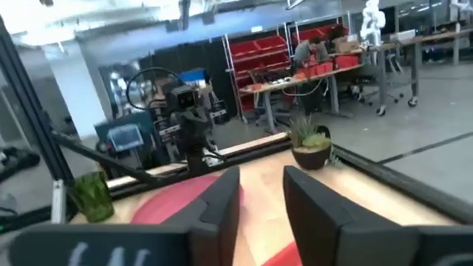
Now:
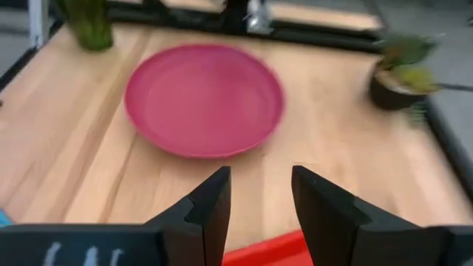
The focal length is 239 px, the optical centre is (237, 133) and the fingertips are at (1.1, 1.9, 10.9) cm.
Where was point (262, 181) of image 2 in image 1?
[246, 241]
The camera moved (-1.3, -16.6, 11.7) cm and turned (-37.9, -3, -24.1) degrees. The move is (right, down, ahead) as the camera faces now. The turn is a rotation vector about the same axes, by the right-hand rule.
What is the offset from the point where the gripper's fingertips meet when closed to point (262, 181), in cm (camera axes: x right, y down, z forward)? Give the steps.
Same point in image 1: (246, 241)
Lens distortion: small
With the camera's turn undone = (246, 241) rotated by (37.9, 3, 24.1) degrees = (248, 77)
Disparity in y = 77 - 181 = -104 px
Pixels from centre = 77 - 133 = -56 px
Depth = (focal length * move down - pixels from centre * move ahead) / disparity = (239 * (-16.6) - (-56) * 11.7) / (-104) = (-3967.4 - (-655.2)) / (-104) = -3312.2 / (-104) = 31.8 cm
Right of the camera = (x - centre x) * depth / focal length = (262 - 237) * 31.8 / 239 = 3.3 cm
Down from the camera = (y - centre y) * depth / focal length = (181 - 133) * 31.8 / 239 = 6.4 cm
Offset = (right, down, depth) - fingertips = (3.3, 6.4, 31.8) - (1.1, 1.9, 10.9) = (2.2, 4.5, 20.9) cm
Between the fingers? no
